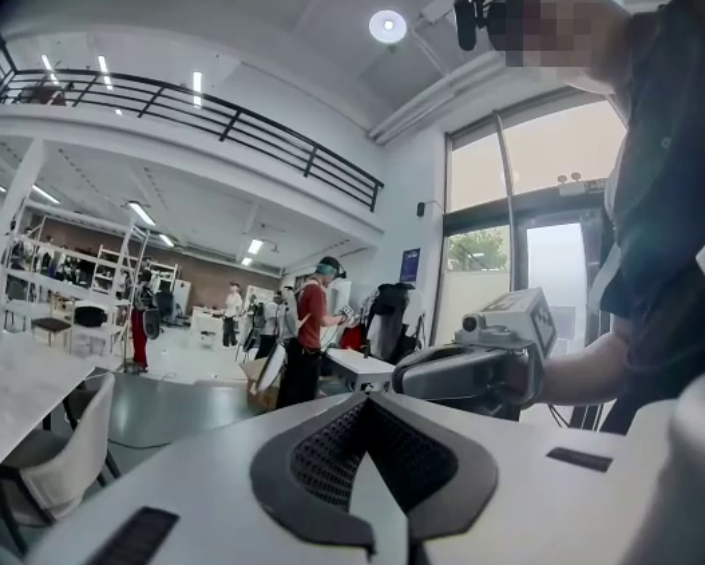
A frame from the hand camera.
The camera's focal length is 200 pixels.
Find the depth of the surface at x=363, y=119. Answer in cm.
342.4 centimeters
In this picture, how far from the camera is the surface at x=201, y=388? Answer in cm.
192.7 centimeters
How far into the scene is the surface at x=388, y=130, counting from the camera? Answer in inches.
133.8 inches
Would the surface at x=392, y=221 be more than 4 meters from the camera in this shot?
no
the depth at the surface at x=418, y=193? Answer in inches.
110.7 inches
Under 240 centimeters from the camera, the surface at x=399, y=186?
no
